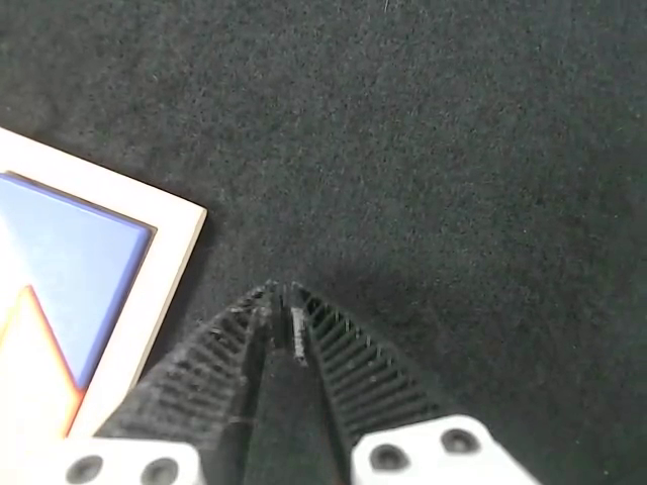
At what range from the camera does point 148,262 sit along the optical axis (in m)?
0.13

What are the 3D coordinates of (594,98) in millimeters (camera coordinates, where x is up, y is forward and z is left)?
(46, 156, -94)

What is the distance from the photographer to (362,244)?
0.15 m

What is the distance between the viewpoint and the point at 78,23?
142 millimetres

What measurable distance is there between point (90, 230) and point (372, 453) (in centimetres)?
10.2

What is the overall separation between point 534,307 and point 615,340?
0.03m

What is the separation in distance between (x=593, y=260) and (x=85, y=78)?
0.17 meters

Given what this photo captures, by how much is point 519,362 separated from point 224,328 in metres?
0.10

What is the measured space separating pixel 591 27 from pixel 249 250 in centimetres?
13.8

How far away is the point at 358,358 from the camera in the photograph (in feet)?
0.33

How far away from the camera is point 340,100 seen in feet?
0.49

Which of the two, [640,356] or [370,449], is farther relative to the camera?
[640,356]

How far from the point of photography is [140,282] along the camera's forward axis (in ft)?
0.44

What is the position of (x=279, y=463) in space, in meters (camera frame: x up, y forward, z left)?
(-0.070, 0.142, 0.012)

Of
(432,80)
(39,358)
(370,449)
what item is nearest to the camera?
(370,449)

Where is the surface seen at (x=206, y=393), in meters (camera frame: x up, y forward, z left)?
(-0.031, 0.090, 0.022)

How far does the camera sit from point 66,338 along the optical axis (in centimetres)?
13.1

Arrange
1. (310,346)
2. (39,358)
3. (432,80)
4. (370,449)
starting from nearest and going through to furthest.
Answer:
(370,449) → (310,346) → (39,358) → (432,80)

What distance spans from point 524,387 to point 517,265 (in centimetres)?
4.0

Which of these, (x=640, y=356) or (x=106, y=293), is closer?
(x=106, y=293)

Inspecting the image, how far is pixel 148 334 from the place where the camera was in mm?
133

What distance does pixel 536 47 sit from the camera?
0.508 feet

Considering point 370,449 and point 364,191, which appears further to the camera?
point 364,191
